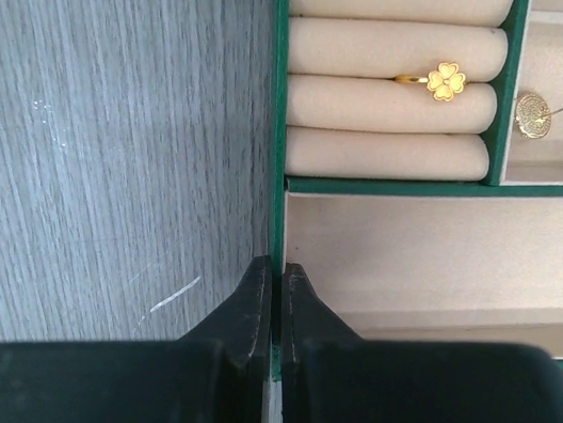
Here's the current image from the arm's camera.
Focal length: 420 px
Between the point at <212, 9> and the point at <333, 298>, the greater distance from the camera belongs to the point at <333, 298>.
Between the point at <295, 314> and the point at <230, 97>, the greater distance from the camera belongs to the point at <230, 97>.
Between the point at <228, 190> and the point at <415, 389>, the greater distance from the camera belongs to the point at <228, 190>.
